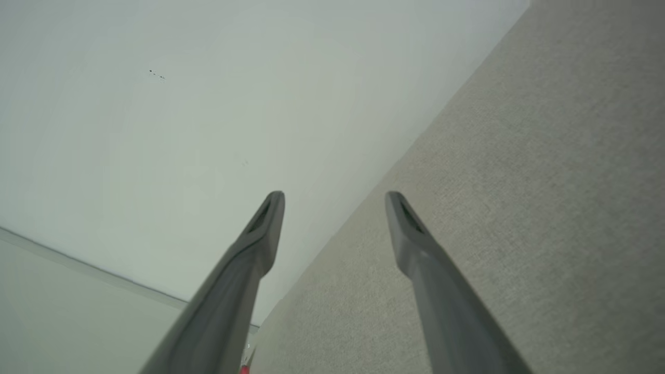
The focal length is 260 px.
The camera is separated from point (381, 145) by 608 mm.
The distance from the camera to point (319, 87) is 552 mm.
Of point (335, 343) and point (174, 64), the one in front from the camera's view is point (335, 343).
The distance separating point (174, 64) and point (240, 166) is roughly 266 mm.
As for point (523, 196) and point (240, 166), the farther away is point (240, 166).
Measured point to point, point (335, 343) and point (523, 196) are 272 mm apart.
From point (319, 87) to point (381, 145) it is 194 mm.
Along the camera's viewing axis, point (502, 261) is 191 mm out.
